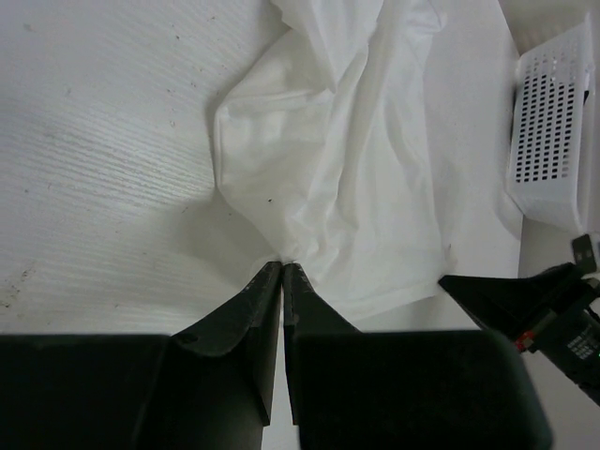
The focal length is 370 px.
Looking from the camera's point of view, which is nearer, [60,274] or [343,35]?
[60,274]

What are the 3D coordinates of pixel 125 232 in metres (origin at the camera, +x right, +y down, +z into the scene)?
(-0.080, 0.001, 0.174)

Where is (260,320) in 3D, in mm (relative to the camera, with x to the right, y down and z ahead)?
(-8, 22, 88)

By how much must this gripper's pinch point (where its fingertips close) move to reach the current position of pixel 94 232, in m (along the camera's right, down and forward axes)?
(-0.085, -0.016, 0.014)

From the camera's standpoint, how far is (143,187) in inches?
7.06

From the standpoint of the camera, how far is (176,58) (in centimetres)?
18.9

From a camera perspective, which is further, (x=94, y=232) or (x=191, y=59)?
(x=191, y=59)

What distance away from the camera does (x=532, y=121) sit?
622 mm

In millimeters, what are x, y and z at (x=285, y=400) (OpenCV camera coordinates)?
(-5, 121, 259)

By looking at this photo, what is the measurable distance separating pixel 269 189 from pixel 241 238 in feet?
0.12

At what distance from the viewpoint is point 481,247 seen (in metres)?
0.56

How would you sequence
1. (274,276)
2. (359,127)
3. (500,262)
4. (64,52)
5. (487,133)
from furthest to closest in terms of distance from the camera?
(500,262) > (487,133) > (359,127) > (64,52) > (274,276)

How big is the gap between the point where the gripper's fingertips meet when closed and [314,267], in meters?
0.12

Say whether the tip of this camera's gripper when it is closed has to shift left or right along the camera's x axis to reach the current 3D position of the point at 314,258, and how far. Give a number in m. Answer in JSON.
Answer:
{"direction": "right", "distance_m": 0.020}

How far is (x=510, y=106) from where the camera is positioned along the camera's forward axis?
64.8cm

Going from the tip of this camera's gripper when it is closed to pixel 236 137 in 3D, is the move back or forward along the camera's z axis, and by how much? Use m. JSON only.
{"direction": "forward", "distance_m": 0.066}

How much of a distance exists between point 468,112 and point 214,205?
0.43 metres

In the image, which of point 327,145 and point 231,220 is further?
point 327,145

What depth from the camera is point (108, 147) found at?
0.17 m

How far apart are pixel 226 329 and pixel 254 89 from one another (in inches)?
6.88

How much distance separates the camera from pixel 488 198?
0.58 metres

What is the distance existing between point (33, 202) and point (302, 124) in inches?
6.45

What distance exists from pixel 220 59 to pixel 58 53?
8.4 cm

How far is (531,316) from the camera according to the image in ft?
1.10

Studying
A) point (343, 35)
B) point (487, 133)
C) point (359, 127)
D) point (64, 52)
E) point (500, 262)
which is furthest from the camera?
point (500, 262)

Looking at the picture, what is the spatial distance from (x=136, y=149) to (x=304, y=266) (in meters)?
0.13

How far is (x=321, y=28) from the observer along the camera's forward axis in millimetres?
245
